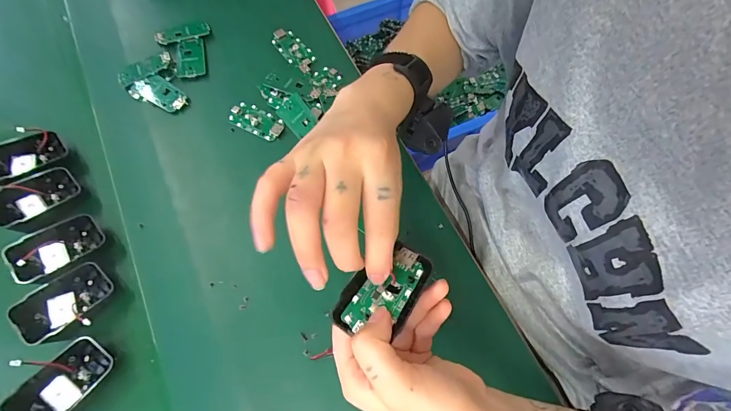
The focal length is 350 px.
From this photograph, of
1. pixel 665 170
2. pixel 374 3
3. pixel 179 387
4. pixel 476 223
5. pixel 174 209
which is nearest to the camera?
pixel 665 170

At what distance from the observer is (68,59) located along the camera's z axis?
0.438 m

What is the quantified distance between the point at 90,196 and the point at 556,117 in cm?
45.0

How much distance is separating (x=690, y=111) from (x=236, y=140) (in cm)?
37.0

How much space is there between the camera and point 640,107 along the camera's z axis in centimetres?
18.8

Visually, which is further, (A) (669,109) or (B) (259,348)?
(B) (259,348)

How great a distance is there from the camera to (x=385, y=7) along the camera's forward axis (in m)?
0.822

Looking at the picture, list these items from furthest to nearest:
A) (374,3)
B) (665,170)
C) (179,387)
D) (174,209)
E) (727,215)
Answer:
(374,3) > (174,209) > (179,387) > (665,170) > (727,215)

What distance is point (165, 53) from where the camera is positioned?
0.409 meters

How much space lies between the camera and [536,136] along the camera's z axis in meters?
0.258

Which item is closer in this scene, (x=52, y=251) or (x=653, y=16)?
(x=653, y=16)

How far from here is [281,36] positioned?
1.431 ft

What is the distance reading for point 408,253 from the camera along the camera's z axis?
23.9 centimetres

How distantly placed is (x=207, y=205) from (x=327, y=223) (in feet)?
0.714

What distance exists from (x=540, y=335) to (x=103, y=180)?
496 mm

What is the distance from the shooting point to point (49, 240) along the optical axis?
0.327 meters

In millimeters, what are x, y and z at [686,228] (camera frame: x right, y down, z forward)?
(171, 13, 186)

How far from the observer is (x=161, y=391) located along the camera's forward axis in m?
0.305

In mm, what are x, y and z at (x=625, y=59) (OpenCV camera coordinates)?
(141, -79, 190)

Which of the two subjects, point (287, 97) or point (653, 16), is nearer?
point (653, 16)

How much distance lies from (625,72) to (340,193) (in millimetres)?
169

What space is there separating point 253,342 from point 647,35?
0.348 meters

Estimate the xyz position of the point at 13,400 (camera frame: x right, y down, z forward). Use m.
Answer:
(-0.273, 0.151, 0.271)
